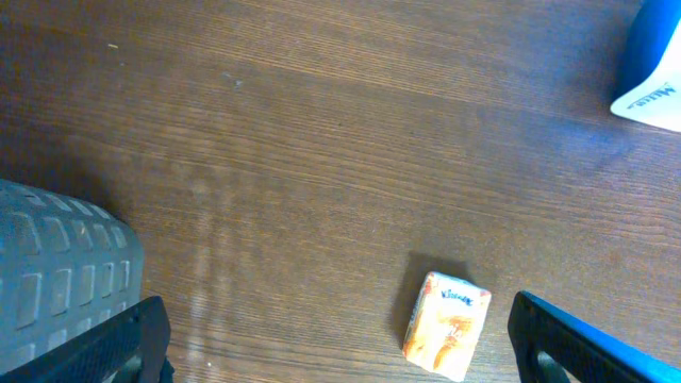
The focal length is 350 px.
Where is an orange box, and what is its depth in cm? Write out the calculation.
Location: (452, 303)
Edges: (412, 314), (478, 337)
Size in pixels = sqrt((478 - 412)^2 + (337 - 314)^2) = 70 px
Physical size: about 5.7 cm
Depth = focal length * physical size / size in pixels = 350 * 5.7 / 70 = 28.5 cm
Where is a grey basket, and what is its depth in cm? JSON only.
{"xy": [71, 255], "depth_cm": 20.6}
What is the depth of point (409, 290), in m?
0.313
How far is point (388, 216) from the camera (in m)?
0.320
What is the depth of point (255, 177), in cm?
32.2
